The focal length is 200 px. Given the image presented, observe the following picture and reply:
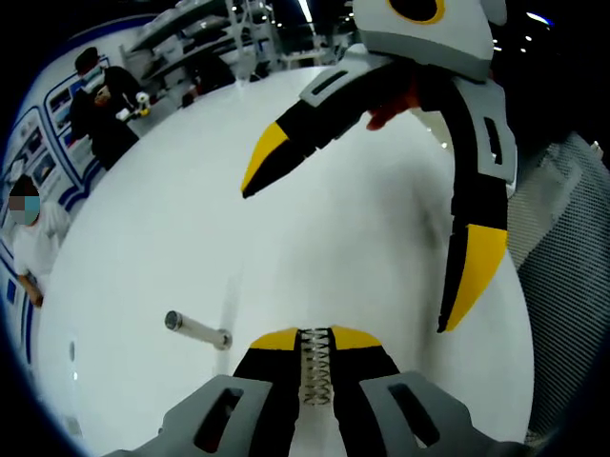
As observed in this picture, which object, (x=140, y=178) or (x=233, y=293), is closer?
(x=233, y=293)

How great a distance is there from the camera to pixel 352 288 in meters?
0.141

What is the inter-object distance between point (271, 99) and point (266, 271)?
558mm

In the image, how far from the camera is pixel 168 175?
0.304 m

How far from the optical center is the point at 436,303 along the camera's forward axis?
122mm

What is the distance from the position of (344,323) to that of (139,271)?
0.766 ft

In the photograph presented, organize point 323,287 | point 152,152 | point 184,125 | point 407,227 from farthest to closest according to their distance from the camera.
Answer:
point 184,125 > point 152,152 > point 407,227 > point 323,287

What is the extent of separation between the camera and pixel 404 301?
12.8cm

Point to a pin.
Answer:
(197, 329)

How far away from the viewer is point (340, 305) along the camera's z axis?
0.134m

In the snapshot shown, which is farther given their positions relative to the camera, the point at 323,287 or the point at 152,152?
the point at 152,152

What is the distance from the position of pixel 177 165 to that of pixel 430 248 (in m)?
0.430

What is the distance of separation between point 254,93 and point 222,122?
12.41 inches

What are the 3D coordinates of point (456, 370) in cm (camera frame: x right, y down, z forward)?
(10.1, 9.5, 8.7)

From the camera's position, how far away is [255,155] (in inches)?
4.33

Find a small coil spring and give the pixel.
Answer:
[315,366]

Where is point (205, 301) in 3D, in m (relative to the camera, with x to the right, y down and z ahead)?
(-0.088, 0.058, 0.148)

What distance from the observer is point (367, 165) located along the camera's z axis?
227 mm

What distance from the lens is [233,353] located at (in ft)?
0.393
